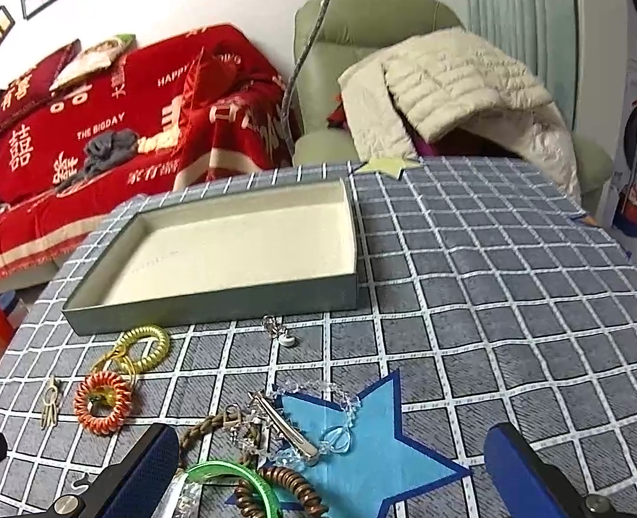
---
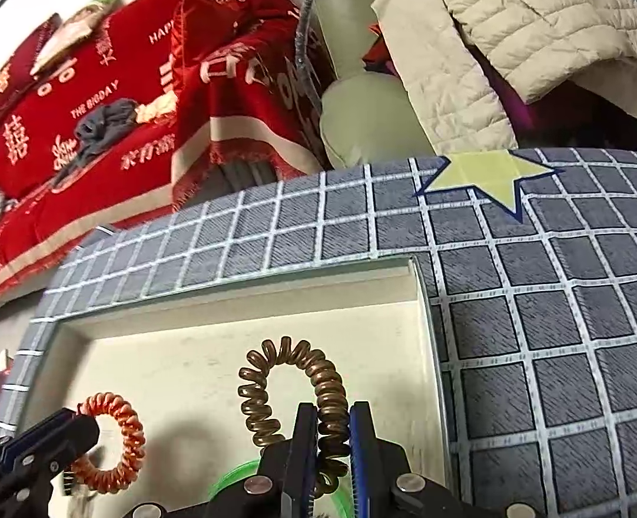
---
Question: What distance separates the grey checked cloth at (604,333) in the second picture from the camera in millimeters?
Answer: About 151mm.

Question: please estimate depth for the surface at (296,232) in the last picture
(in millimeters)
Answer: About 278mm.

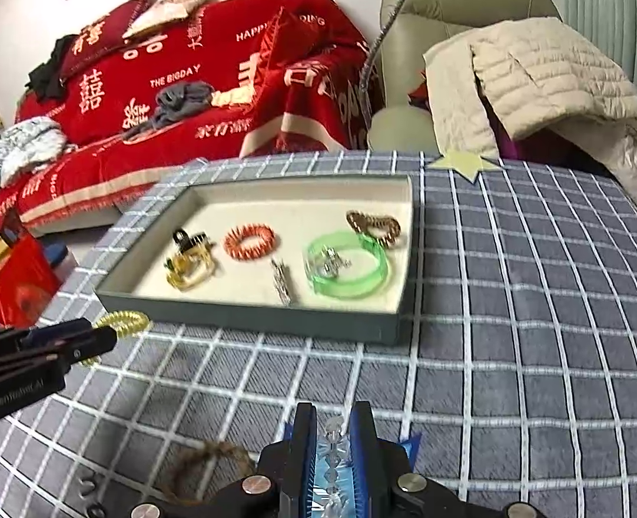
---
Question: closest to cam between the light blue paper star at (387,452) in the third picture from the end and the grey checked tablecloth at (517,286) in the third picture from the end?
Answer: The light blue paper star.

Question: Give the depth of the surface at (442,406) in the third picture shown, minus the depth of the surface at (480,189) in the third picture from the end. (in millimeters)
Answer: -258mm.

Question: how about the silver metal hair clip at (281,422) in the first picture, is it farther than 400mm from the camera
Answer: No.

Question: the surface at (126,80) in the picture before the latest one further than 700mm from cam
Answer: Yes.

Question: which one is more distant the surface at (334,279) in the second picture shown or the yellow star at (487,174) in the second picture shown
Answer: The yellow star at (487,174) in the second picture shown.

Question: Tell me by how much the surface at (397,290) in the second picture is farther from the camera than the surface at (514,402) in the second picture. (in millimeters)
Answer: About 52mm.

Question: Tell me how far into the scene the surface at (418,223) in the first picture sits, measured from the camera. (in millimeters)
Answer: About 398mm.

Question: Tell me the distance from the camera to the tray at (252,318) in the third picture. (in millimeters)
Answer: About 267mm.

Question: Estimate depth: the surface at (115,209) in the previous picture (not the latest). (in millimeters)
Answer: About 949mm.

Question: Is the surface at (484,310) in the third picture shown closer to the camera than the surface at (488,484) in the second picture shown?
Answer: No.

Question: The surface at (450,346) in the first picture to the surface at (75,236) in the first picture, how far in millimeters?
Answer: About 1390mm.

